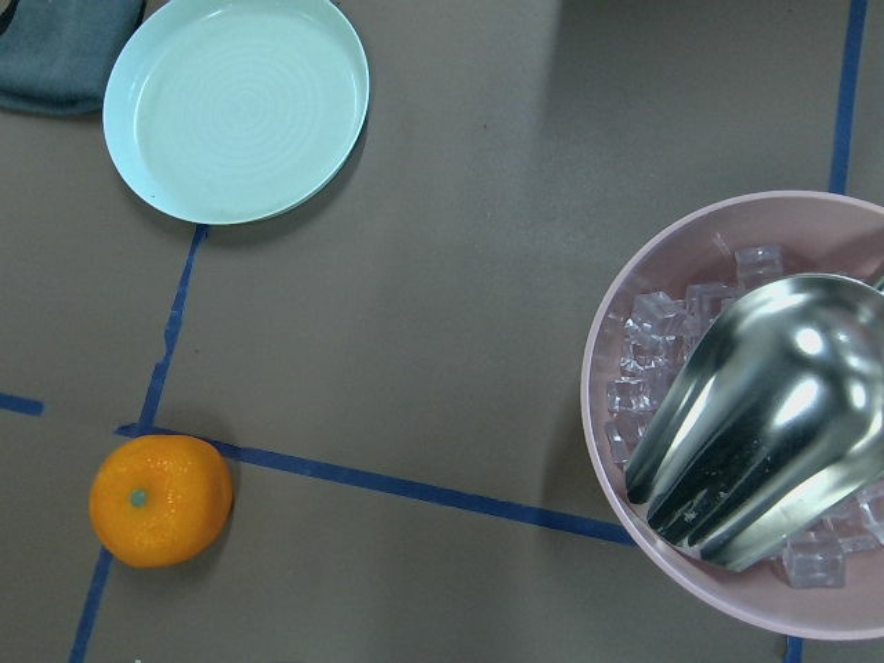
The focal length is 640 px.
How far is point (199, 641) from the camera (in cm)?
37.8
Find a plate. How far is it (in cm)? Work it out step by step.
Position in the image: (238, 97)
Edge pixels: (104, 112), (365, 112)
Size in pixels = 365 - 104 = 261 px
Physical size ~ 18.3 cm
Distance = focal length * physical size / size in pixels = 640 * 18.3 / 261 = 44.9 cm
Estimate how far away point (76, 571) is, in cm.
39.4
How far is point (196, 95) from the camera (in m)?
0.454
